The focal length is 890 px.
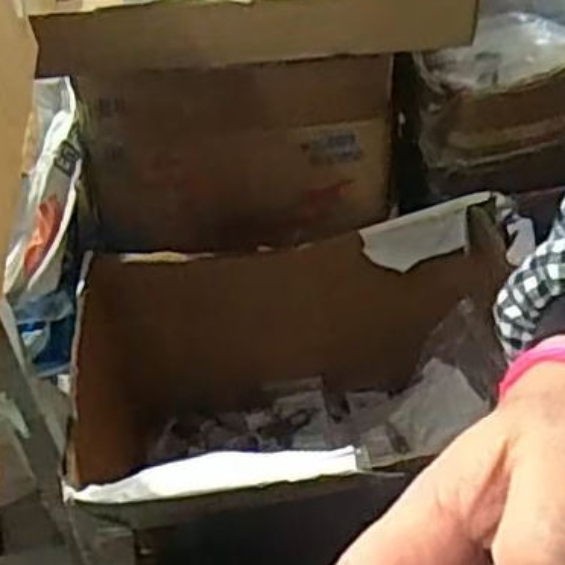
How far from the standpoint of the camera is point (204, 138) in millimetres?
857

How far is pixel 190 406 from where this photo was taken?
1.056 meters

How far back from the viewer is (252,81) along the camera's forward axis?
0.809 meters

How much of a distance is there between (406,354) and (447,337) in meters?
0.140

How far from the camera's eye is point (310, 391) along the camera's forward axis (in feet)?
3.544

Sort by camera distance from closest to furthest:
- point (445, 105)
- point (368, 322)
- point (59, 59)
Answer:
point (59, 59) < point (445, 105) < point (368, 322)

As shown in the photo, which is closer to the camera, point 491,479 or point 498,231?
point 491,479

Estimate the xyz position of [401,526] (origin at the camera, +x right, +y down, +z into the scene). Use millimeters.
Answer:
(30, 62, 233)

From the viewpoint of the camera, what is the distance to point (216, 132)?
33.61 inches

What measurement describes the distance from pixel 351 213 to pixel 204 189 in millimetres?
155

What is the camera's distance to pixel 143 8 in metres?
0.655

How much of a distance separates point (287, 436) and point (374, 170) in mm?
329

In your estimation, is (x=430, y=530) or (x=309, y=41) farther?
(x=309, y=41)

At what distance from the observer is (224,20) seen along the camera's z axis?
0.669m

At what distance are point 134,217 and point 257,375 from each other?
10.12 inches

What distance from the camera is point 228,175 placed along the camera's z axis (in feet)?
2.912

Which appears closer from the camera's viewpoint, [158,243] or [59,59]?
[59,59]

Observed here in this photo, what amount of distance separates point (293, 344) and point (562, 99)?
399mm

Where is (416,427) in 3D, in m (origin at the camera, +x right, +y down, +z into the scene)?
(0.139, 0.150, 0.941)

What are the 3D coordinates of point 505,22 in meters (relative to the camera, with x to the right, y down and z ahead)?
(0.214, -0.251, 0.855)

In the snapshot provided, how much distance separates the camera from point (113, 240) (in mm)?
925

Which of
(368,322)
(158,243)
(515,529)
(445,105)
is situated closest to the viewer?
(515,529)

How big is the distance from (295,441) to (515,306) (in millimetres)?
715
